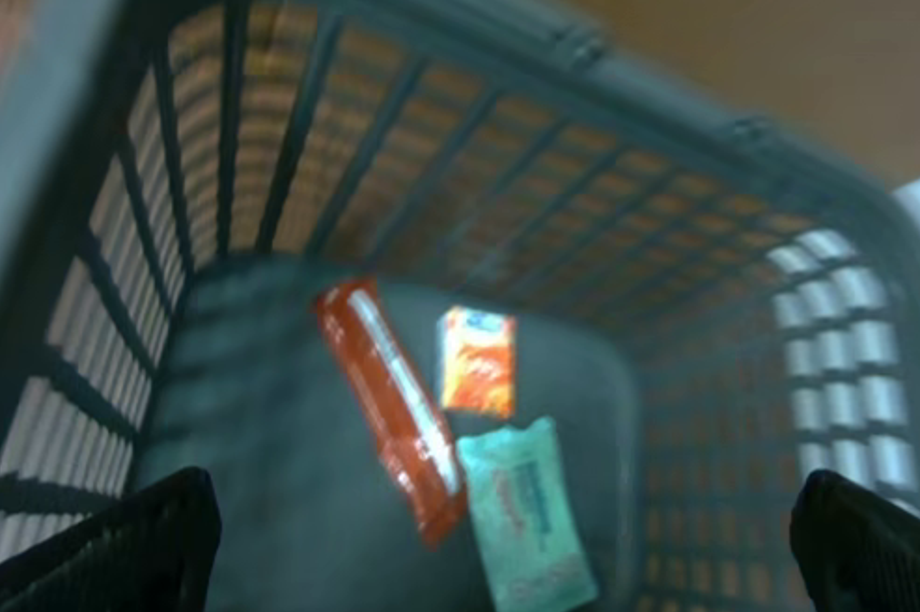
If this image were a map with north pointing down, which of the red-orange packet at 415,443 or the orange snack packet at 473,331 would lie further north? The red-orange packet.
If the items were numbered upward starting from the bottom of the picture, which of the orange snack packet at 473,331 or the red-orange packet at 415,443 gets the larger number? The orange snack packet.
